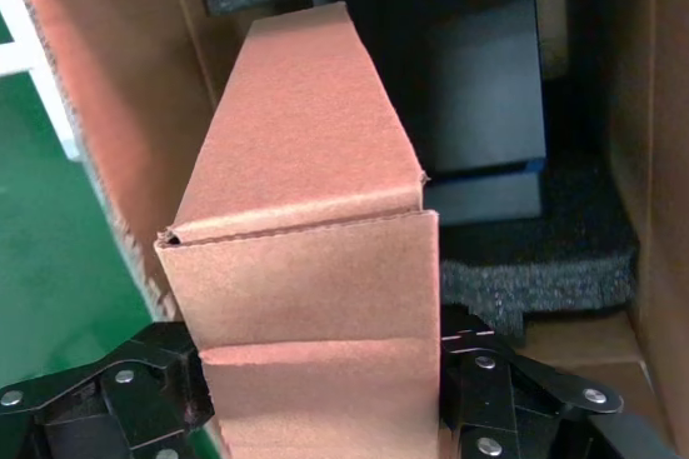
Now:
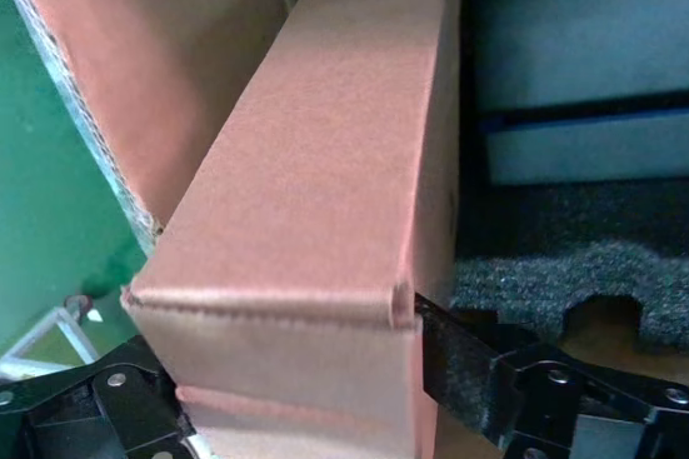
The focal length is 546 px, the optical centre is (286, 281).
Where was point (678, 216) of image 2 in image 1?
[482, 245]
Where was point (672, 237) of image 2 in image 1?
[477, 256]
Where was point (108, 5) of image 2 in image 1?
[106, 94]
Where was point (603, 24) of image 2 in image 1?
[424, 124]
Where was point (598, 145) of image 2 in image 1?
[432, 202]
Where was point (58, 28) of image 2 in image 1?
[79, 103]
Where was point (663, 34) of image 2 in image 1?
[461, 130]
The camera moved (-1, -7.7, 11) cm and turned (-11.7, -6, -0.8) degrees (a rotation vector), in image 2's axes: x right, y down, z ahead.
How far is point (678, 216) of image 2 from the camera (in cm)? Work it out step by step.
Match in image 1: (482, 245)
Lens distortion: small
Corrected for the turn = (482, 245) rotated by (11.7, 6, 0.8) degrees = (559, 129)
Disparity in x = 559 − 678 = -119 px
Pixels from centre = 559 − 286 = 273 px
Depth = (focal length × move right − pixels from centre × move ahead) ÷ disparity = (546 × (-1) − 273 × 11) ÷ (-119) = (-546 − 3003) ÷ (-119) = -3549 ÷ (-119) = 29.8 cm
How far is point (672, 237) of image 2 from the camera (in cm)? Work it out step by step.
Match in image 1: (477, 256)
Lens distortion: small
Corrected for the turn = (477, 256) rotated by (11.7, 6, 0.8) degrees = (552, 141)
Disparity in x = 552 − 672 = -120 px
Pixels from centre = 552 − 286 = 266 px
Depth = (focal length × move right − pixels from centre × move ahead) ÷ disparity = (546 × (-1) − 266 × 11) ÷ (-120) = (-546 − 2926) ÷ (-120) = -3472 ÷ (-120) = 28.9 cm
